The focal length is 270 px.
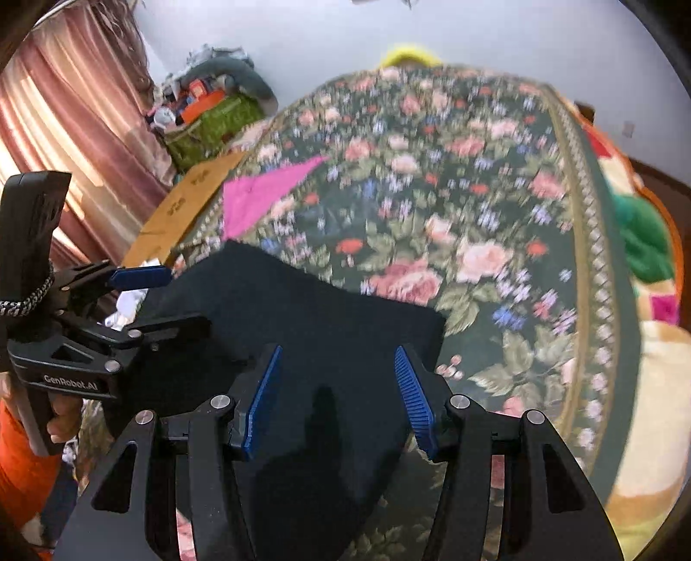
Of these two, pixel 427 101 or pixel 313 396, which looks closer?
pixel 313 396

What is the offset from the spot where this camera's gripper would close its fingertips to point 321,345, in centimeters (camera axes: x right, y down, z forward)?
(-1.3, 0.4, 5.1)

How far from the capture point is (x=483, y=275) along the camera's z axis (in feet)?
0.674

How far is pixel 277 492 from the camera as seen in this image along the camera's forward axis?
0.119 m

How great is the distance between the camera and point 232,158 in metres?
0.743

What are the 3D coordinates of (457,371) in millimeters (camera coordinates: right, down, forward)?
(82, 58, 163)

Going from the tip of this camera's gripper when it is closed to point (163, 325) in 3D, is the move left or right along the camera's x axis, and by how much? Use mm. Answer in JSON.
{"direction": "left", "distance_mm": 95}

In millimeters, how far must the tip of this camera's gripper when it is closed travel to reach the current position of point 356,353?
44

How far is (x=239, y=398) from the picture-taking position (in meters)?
0.077

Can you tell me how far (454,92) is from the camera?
0.385 metres

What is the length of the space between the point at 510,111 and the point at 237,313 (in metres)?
0.503

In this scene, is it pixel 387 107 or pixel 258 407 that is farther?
pixel 387 107

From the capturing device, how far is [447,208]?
266 mm

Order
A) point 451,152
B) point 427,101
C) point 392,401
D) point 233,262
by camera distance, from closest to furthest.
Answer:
point 392,401 → point 233,262 → point 451,152 → point 427,101

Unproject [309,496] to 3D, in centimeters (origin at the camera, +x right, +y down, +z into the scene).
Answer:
(-1.7, 12.0, 11.7)

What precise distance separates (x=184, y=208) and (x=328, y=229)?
0.591 metres

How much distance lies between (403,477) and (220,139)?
162.1 centimetres

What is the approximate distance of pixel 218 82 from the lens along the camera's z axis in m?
1.098

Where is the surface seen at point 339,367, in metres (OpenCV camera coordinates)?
(0.001, 0.052, 0.167)

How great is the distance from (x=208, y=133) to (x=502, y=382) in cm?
165.0

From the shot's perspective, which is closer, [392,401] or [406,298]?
[392,401]

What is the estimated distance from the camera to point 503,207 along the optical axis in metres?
0.245

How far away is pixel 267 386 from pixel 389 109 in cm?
58.5

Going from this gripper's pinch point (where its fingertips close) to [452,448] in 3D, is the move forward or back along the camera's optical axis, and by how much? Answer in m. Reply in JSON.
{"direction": "back", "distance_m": 0.068}

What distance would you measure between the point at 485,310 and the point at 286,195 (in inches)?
11.73

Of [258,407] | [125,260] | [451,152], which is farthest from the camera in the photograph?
[125,260]

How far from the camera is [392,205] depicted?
286 mm
